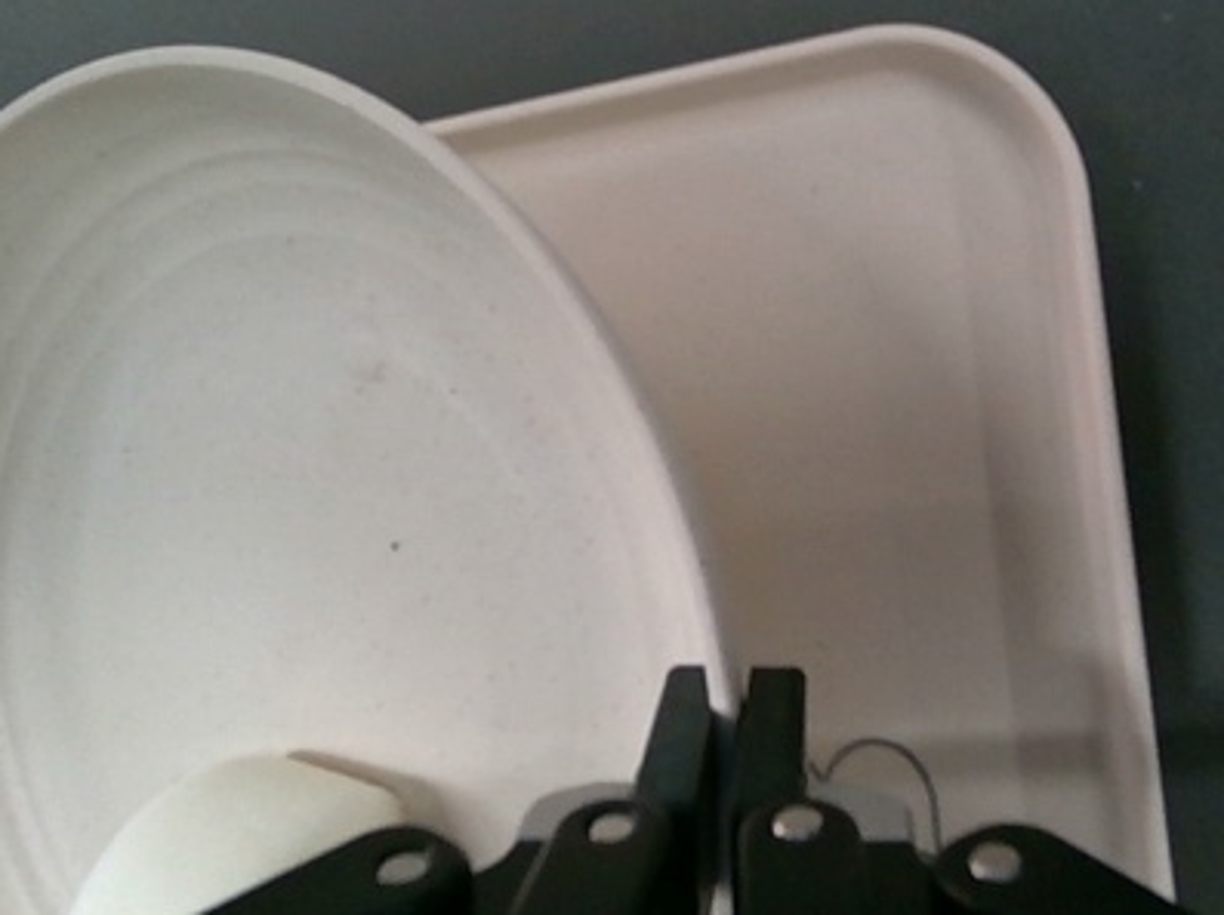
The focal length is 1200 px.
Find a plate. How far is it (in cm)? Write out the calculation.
Pixel: (235, 445)
Opposite edges: (68, 76), (286, 750)
Size in pixels = √((286 − 68)² + (750 − 76)²) = 708 px
True size ≈ 10.8 cm
Depth = focal length × true size / size in pixels = 1200 × 10.8 / 708 = 18.3 cm
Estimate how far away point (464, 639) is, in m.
0.179
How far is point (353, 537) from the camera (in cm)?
18.4
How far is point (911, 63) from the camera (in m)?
0.210
